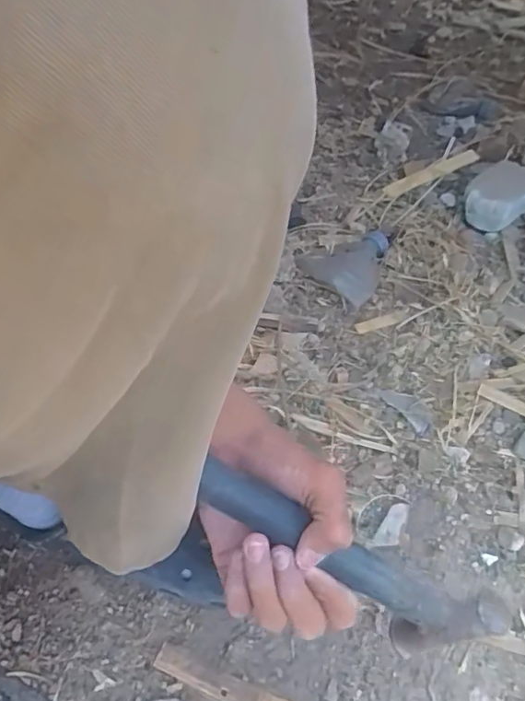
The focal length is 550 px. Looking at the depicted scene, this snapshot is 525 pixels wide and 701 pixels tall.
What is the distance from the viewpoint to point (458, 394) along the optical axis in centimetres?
57.5

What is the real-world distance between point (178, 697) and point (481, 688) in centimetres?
23.7

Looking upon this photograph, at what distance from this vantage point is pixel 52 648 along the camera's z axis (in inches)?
17.62

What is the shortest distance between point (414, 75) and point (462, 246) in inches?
21.24

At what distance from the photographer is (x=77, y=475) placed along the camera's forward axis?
1.085 ft

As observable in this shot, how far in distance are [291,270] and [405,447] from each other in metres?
0.273

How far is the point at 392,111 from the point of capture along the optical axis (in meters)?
0.955

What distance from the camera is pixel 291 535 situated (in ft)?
1.047

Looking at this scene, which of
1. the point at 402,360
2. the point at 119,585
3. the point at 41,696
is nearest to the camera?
the point at 41,696

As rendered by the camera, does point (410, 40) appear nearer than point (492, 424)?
No

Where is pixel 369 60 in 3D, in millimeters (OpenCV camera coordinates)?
(214, -575, 1123)

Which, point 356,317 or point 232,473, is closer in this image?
point 232,473

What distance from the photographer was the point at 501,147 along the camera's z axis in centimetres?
88.7

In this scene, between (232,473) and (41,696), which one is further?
(41,696)

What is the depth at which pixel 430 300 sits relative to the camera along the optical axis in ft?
2.206

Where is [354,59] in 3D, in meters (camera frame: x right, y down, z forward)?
(0.175, -0.552, 1.075)

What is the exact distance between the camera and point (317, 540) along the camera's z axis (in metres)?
0.312

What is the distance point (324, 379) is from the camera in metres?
0.605

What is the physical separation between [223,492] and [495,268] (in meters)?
0.559

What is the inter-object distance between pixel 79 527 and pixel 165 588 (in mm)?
120

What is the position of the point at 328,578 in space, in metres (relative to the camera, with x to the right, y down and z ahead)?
(0.040, 0.140, 0.333)

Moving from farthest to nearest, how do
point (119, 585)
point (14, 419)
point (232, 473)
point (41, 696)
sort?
point (119, 585), point (41, 696), point (232, 473), point (14, 419)

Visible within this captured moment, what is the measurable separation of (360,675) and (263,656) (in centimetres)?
7.9
